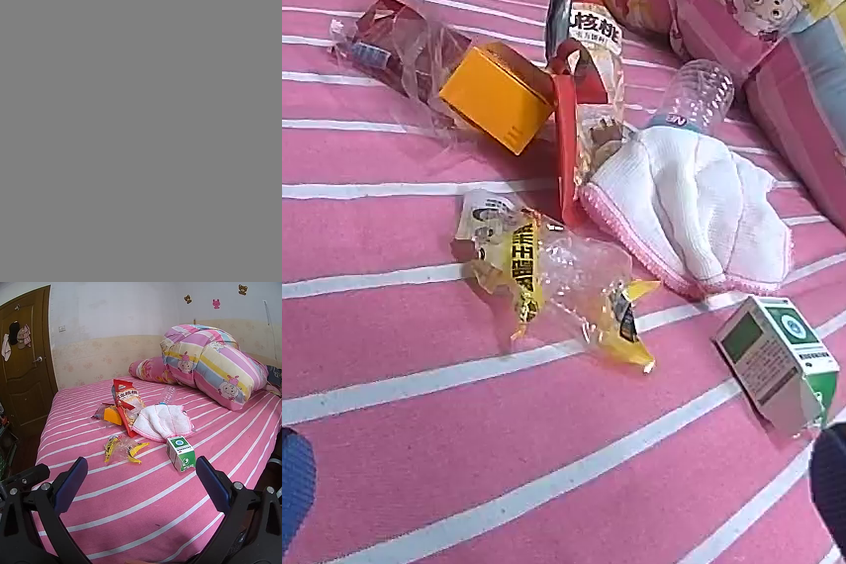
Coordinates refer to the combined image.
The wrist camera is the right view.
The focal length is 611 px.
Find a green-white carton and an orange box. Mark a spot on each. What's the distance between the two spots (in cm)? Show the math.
Green-white carton: at (779, 364), depth ≈ 34.9 cm
Orange box: at (495, 99), depth ≈ 40.0 cm
Offset across the image ≈ 24.7 cm
Depth offset = 40.0 - 34.9 = 5.1 cm
Total distance = sqrt(offset across the image^2 + depth offset^2) = sqrt(24.7^2 + 5.1^2) = 25.2 cm
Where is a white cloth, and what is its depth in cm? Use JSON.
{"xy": [690, 206], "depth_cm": 42.2}
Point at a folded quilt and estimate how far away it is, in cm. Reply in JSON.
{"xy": [844, 13], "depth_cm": 67.7}
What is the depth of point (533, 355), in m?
0.312
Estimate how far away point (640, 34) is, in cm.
96.5
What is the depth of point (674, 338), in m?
0.381
